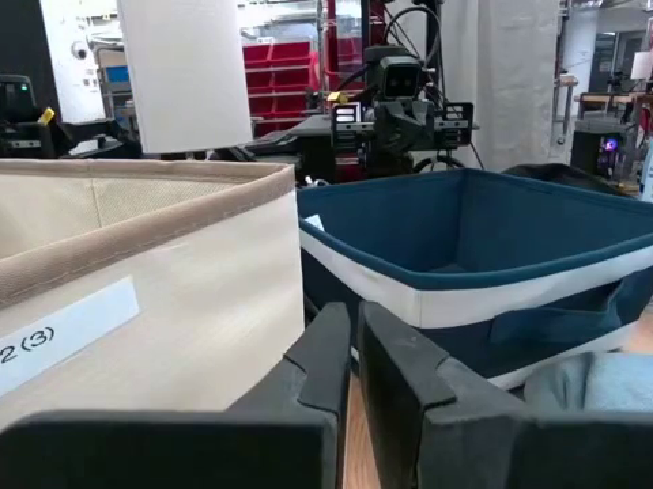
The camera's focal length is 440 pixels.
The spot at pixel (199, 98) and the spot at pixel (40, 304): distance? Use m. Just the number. 0.469
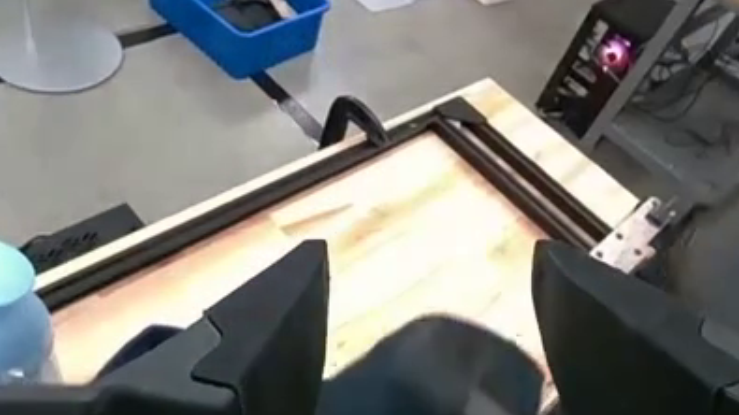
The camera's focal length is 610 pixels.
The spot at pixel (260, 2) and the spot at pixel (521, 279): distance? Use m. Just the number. 2.369
